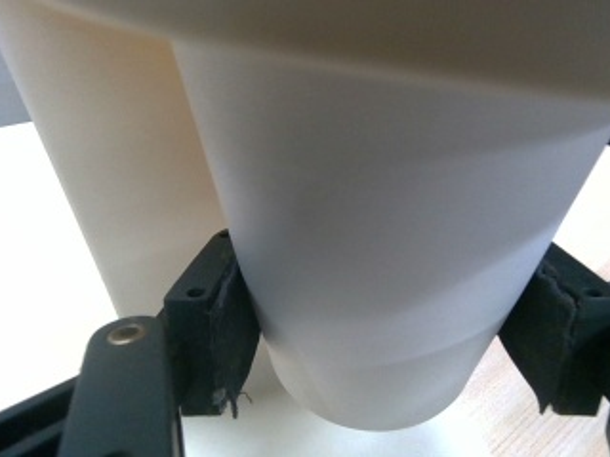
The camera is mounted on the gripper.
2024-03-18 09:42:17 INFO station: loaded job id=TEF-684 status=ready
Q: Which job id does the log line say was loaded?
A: TEF-684
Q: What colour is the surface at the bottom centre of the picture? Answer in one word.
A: White
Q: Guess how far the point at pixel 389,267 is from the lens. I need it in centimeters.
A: 5.7
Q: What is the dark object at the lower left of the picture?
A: A black gripper finger
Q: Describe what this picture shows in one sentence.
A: A close-up of a white, cup-shaped object held between two black gripper fingers, with another pale object behind it on the left.
